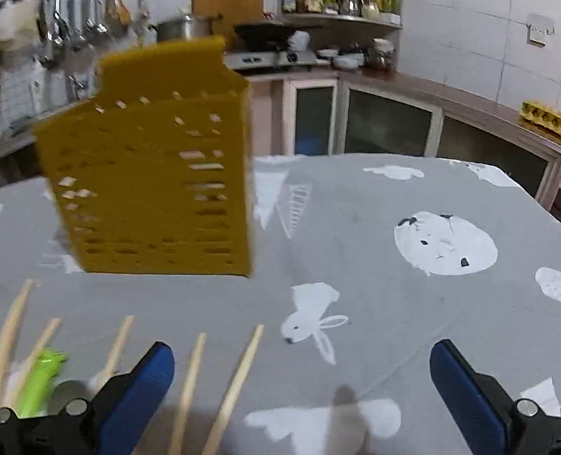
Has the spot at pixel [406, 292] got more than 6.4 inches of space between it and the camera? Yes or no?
Yes.
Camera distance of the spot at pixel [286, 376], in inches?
Approximately 6.3 inches.
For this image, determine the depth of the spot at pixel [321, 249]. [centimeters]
Approximately 25.1 centimeters.
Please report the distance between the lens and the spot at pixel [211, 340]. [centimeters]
Approximately 18.0 centimeters.
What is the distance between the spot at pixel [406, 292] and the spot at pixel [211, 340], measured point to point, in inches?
Approximately 5.6 inches.
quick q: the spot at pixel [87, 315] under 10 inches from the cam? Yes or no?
Yes.
